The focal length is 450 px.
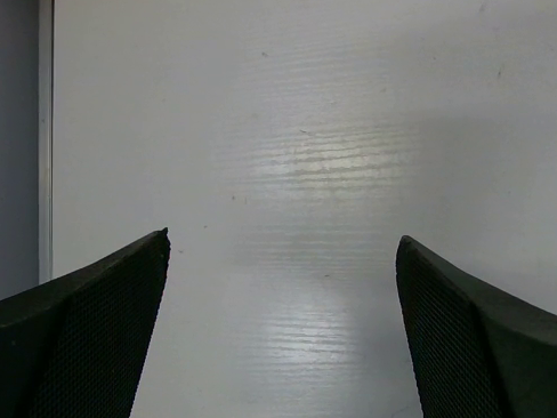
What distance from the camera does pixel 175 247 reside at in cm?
28.9

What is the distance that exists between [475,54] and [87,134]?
254mm

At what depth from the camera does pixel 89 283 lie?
0.10 m

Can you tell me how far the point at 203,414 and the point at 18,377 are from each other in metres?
0.23

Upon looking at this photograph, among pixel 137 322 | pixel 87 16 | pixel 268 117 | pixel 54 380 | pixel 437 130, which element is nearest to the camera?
pixel 54 380

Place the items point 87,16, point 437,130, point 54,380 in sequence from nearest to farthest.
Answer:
point 54,380 → point 437,130 → point 87,16

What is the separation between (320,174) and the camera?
0.27 m

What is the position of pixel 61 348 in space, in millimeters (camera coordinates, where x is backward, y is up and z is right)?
(-87, -26, -41)

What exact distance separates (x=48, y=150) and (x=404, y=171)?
0.792 feet

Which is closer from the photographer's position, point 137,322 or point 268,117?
point 137,322

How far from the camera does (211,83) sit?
0.941 ft

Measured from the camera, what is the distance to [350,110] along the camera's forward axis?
0.27 m

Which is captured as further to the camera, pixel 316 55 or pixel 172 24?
pixel 172 24

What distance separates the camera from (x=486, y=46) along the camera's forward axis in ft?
0.82

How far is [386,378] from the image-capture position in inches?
10.11

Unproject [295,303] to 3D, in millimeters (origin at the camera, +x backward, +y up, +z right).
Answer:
(-270, -56, 10)

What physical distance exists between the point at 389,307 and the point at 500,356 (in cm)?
19.2

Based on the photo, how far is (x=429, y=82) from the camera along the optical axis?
0.26 metres

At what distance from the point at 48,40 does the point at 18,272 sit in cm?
16.5

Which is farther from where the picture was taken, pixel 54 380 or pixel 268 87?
pixel 268 87

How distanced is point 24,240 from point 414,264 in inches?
11.53

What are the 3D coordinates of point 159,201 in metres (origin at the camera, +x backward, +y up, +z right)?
(-0.292, 0.005, -0.077)

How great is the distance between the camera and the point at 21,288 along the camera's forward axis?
0.32m
